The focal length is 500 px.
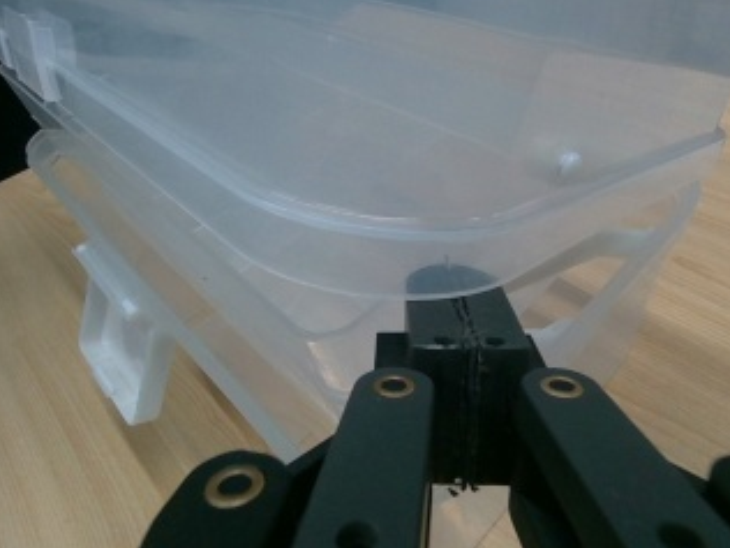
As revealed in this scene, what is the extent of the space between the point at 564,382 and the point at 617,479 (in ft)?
0.071

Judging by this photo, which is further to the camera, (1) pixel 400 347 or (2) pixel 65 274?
(2) pixel 65 274

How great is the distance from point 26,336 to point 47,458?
0.108m

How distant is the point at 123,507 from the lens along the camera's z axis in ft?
0.807

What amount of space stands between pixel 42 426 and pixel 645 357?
1.066ft

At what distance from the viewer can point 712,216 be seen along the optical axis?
0.302 meters

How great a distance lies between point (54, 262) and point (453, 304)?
392 millimetres

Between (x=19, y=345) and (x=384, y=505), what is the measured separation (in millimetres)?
368

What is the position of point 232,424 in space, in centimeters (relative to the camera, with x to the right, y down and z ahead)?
(-6.8, 7.8, 26.6)

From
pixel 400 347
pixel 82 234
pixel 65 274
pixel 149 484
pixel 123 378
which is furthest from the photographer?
pixel 82 234

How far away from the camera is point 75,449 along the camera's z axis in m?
0.275

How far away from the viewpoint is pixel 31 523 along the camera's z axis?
249mm

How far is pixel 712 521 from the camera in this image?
0.047m

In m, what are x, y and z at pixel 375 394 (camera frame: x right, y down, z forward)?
(0.002, 0.017, 0.072)

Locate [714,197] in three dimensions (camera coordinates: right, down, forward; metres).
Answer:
(0.231, -0.050, 0.312)

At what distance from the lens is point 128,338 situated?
0.223 meters

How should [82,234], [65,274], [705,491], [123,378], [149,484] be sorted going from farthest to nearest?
[82,234]
[65,274]
[149,484]
[123,378]
[705,491]

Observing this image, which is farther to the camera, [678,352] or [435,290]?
[678,352]

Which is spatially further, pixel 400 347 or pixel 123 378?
pixel 123 378

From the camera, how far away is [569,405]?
0.221 feet

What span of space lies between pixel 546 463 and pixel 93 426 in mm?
283

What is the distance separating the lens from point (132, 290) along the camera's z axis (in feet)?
0.673

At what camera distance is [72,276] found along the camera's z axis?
0.384 metres
